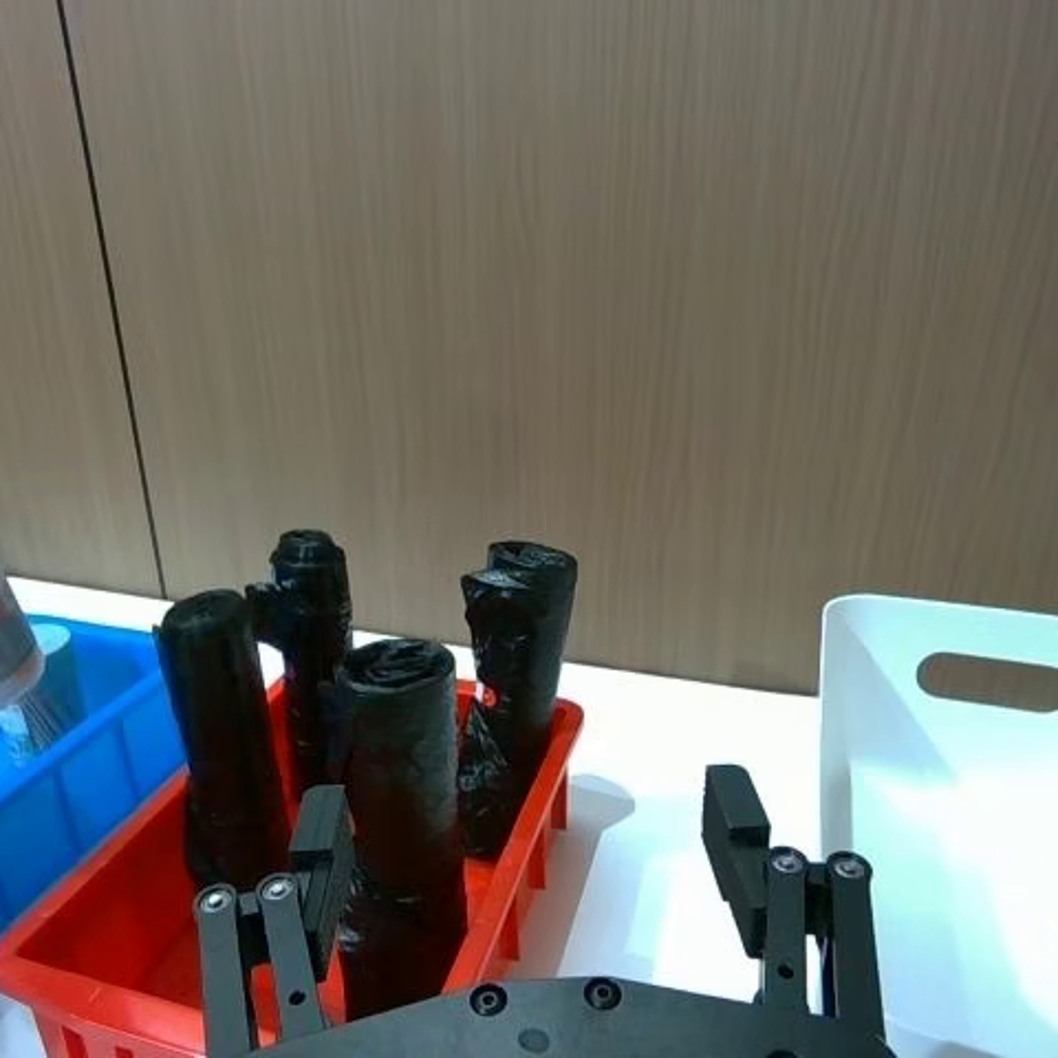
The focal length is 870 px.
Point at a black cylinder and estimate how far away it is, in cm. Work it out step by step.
Location: (234, 827)
Edge pixels: (185, 746), (271, 734)
Apparent span = √((271 - 185)² + (746 - 734)²) = 87 px
Real span ≈ 3.7 cm
Depth = focal length · real span / apparent span = 870 · 3.7 / 87 = 37.0 cm
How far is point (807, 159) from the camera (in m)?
0.50
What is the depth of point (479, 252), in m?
0.57
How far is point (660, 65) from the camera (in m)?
0.50
